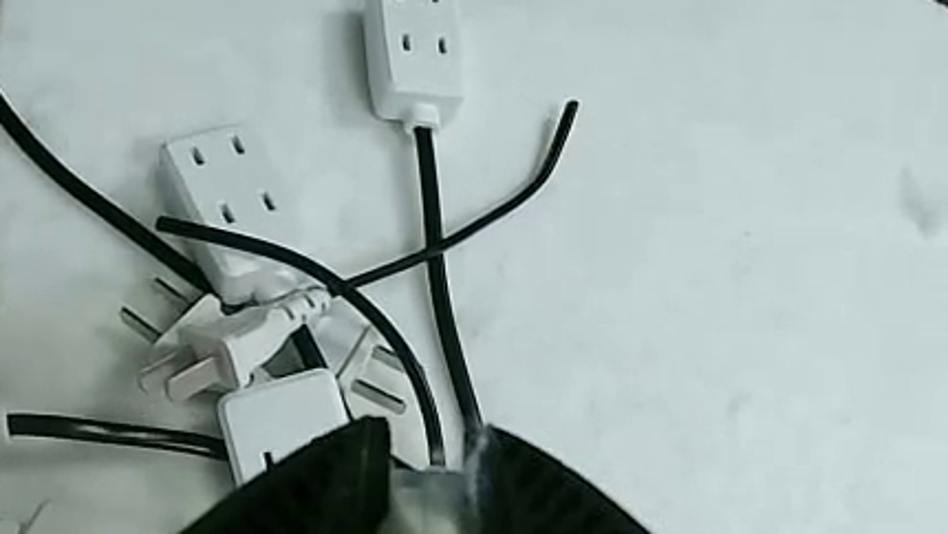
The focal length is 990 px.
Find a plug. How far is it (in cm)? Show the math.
Position in the image: (408, 14)
Opposite edges: (367, 50), (461, 50)
Size in pixels = 461 - 367 = 94 px
Physical size ≈ 3.1 cm
Depth = focal length · physical size / size in pixels = 990 · 3.1 / 94 = 32.6 cm
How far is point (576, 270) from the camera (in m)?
0.324
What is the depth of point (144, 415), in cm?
26.3
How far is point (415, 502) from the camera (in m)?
0.127
